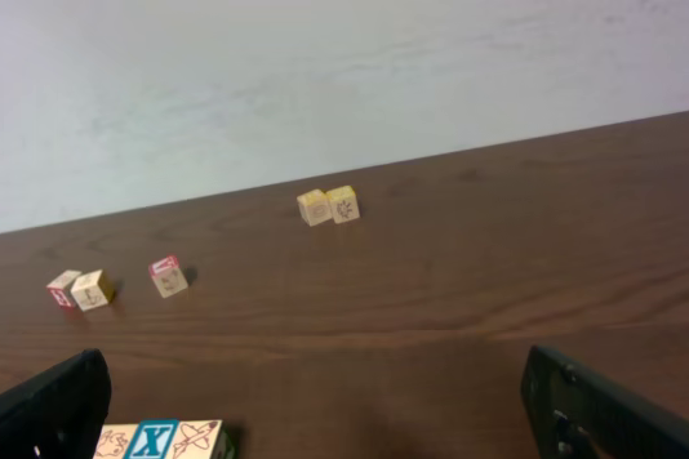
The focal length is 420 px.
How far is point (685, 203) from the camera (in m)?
0.370
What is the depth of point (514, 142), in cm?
55.5
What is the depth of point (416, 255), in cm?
40.0
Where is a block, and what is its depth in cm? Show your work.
Location: (315, 212)
Endpoints: (309, 192), (319, 224)
Apparent span = sqrt((319 - 309)^2 + (224 - 192)^2) = 34 px
True span: about 3.9 cm
Depth = focal length * true span / apparent span = 420 * 3.9 / 34 = 48.2 cm
